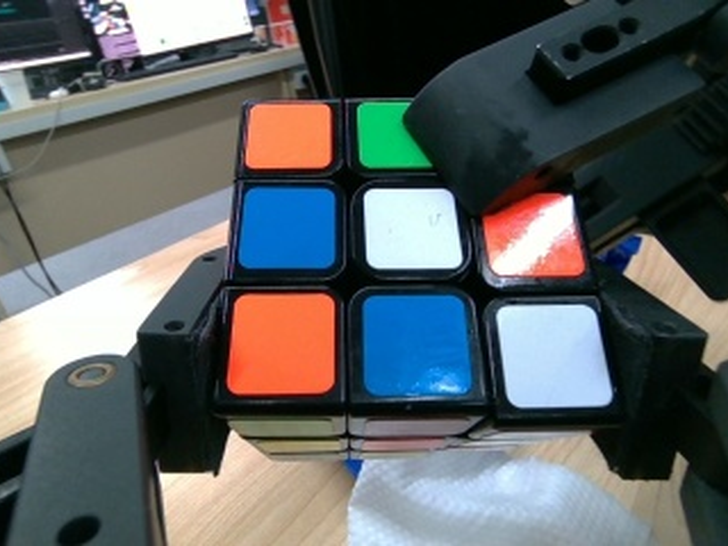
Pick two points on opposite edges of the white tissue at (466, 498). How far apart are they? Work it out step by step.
Actual size ≈ 9.9 cm
Opposite edges: (353, 498), (610, 498)
Size in pixels = 610 - 353 = 257 px
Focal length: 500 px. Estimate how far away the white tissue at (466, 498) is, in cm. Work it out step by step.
Depth = focal length × actual size / size in pixels = 500 × 9.9 / 257 = 19.3 cm
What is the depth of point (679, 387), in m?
0.07
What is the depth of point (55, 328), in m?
0.40
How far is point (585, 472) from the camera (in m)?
0.21
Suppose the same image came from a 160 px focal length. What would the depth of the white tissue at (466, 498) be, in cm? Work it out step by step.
Depth = focal length × actual size / size in pixels = 160 × 9.9 / 257 = 6.2 cm
